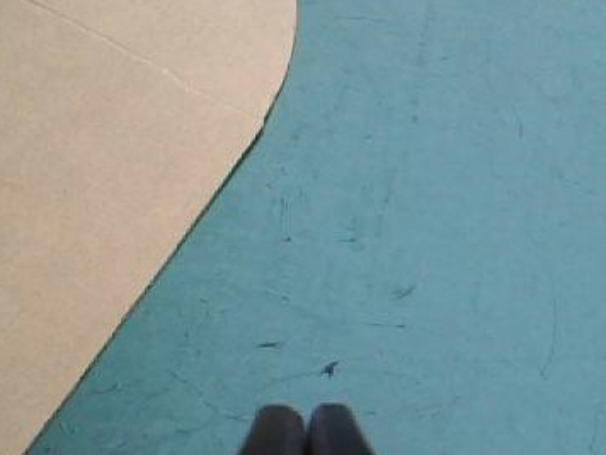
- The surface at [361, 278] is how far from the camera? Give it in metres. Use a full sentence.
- From the viewpoint of this photo, the surface at [361, 278] is 0.255 meters away.
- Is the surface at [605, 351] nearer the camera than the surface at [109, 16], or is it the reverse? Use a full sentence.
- Measured from the camera, the closer of the surface at [605, 351] and the surface at [109, 16] is the surface at [605, 351].
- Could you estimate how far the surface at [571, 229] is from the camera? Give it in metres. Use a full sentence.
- The photo places the surface at [571, 229] at a depth of 0.267 meters.
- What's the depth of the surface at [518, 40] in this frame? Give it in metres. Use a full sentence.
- The surface at [518, 40] lies at roughly 0.299 meters from the camera.
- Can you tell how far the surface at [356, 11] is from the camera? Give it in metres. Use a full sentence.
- The photo places the surface at [356, 11] at a depth of 0.301 meters.
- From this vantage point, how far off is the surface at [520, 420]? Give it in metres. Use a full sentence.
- Seen from the camera, the surface at [520, 420] lies at a depth of 0.239 meters.
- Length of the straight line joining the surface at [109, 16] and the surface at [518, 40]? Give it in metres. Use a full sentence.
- The distance of the surface at [109, 16] from the surface at [518, 40] is about 0.143 meters.
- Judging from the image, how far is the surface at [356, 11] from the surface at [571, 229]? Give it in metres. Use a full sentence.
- distance from the surface at [356, 11] to the surface at [571, 229] is roughly 0.107 meters
